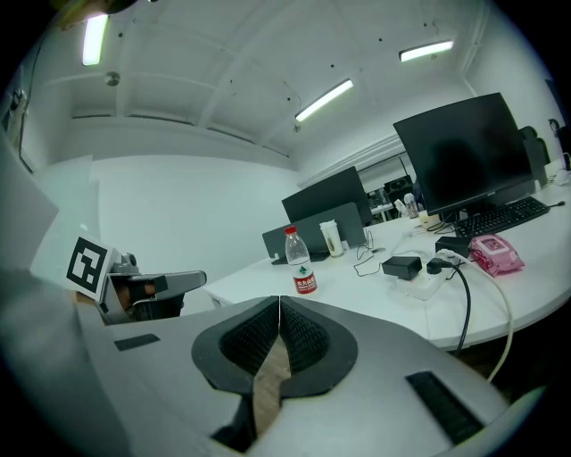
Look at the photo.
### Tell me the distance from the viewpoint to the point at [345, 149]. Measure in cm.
283.9 centimeters or so.

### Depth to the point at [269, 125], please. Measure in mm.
The depth is 2719 millimeters.

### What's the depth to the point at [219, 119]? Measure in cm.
216.8 centimeters or so.

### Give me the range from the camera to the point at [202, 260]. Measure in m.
Estimated at 1.498 meters.

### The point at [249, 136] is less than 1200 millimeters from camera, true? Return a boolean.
False

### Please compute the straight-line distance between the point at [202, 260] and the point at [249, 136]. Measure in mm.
Approximately 2964 millimeters.

